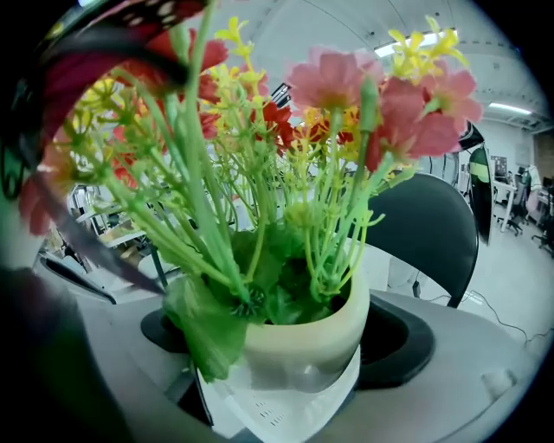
Q: How far from the camera would you say point (394,200) is?
[A] 11 cm
[B] 22 cm
[C] 44 cm
A: [B]
Q: Distance of point (396,236) relative to point (394,200)?
[A] 4 cm
[B] 2 cm
[C] 8 cm
A: [C]
Q: Give the depth of point (396,236) relative to the camera.
[A] 22 cm
[B] 37 cm
A: [A]
Q: How far off is point (163,279) from whoever took this picture?
[A] 123 cm
[B] 61 cm
[C] 30 cm
A: [B]
